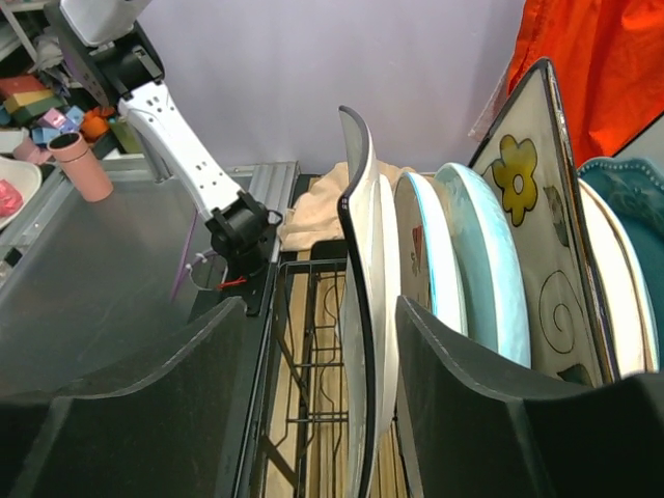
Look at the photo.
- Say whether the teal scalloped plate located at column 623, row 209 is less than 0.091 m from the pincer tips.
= No
